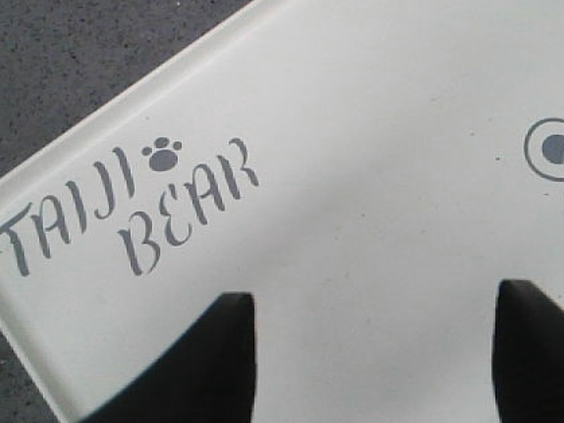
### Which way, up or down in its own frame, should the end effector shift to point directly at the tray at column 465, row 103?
down

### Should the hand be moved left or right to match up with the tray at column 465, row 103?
right

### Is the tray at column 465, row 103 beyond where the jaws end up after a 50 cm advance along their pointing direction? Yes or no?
no

